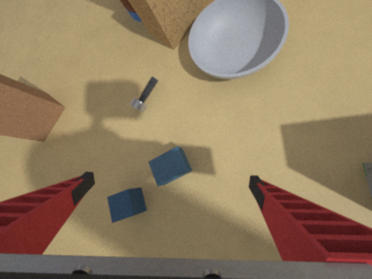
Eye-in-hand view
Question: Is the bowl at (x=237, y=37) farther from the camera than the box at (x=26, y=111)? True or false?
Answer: false

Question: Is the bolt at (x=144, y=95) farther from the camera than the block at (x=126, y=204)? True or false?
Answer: true

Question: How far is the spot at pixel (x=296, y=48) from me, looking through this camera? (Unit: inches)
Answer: 7.0 in

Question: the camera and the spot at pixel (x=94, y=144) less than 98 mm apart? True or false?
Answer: false

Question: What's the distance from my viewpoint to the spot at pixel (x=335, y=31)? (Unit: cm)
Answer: 17.1 cm

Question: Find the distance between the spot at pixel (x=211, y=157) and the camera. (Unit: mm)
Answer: 185 mm

